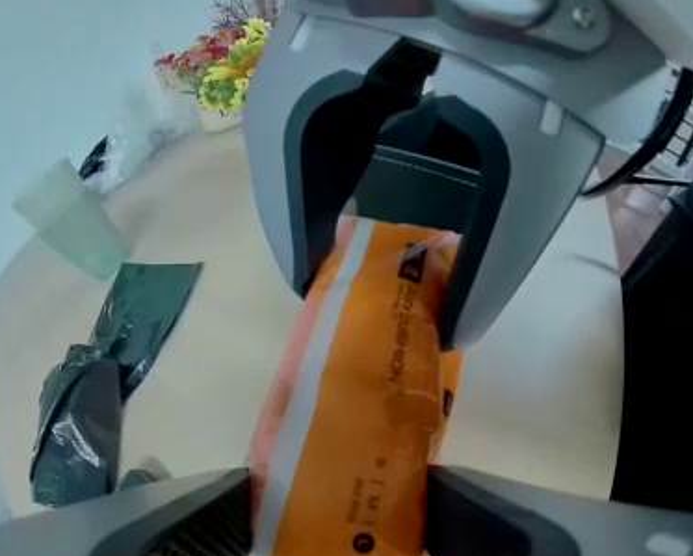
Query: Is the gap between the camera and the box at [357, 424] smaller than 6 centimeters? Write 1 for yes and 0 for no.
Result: 0
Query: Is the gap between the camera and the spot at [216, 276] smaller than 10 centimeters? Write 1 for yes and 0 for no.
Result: 0
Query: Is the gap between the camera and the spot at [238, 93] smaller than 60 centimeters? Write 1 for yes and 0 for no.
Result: 1
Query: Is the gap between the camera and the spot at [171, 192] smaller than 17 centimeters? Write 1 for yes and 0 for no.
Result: 0
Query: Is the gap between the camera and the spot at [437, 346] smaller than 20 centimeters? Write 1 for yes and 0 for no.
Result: 1
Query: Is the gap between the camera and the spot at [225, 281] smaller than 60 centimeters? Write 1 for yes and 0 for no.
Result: 1
